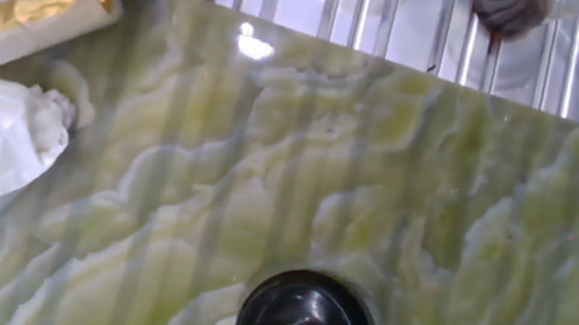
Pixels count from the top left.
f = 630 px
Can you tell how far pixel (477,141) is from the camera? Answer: 43.4 centimetres.
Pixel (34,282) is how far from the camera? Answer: 36.6 centimetres.
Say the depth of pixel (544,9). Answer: 42.2 centimetres.
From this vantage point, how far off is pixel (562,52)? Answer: 45.7 centimetres.
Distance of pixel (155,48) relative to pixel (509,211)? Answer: 26.0 centimetres.
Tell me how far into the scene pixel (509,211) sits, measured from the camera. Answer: 43.4 centimetres.
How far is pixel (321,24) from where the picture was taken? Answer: 42.0 centimetres.
